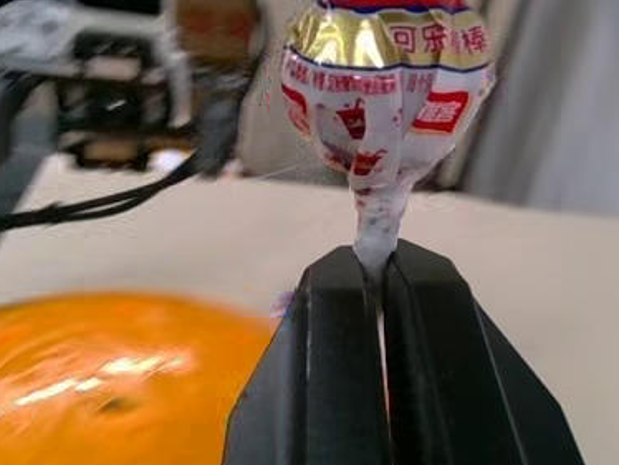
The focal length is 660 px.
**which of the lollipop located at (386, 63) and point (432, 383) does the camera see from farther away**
lollipop located at (386, 63)

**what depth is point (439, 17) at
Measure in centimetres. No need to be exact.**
9

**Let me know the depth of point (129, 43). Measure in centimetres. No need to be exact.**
28

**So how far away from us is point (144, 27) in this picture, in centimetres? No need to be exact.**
28

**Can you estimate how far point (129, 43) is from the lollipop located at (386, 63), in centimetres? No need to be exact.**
22

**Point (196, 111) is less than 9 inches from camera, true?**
no

